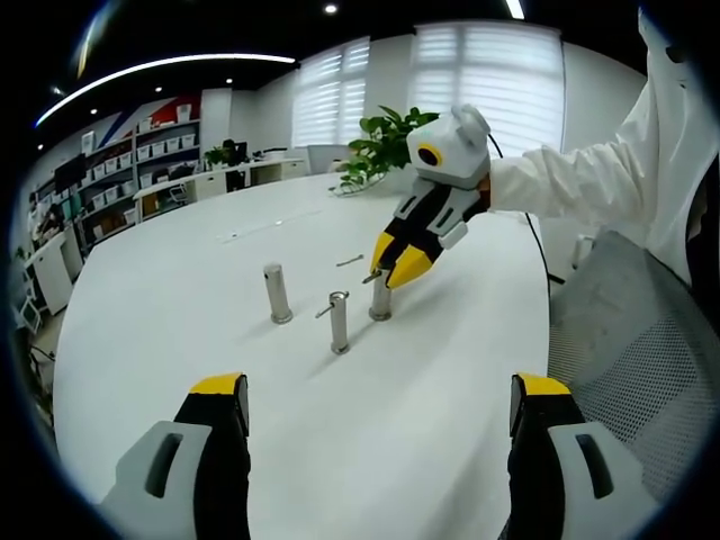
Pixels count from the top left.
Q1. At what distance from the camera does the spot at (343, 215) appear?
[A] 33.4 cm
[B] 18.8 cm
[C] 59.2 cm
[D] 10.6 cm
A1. C

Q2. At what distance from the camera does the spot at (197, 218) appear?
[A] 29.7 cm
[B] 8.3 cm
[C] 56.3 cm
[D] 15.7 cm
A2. C

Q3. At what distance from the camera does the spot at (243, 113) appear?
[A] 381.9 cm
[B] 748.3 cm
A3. A

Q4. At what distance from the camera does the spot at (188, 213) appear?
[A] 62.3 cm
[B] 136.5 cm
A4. A

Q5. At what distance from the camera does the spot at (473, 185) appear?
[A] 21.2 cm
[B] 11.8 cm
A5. A

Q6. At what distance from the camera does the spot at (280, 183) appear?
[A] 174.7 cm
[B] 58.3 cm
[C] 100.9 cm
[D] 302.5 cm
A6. C

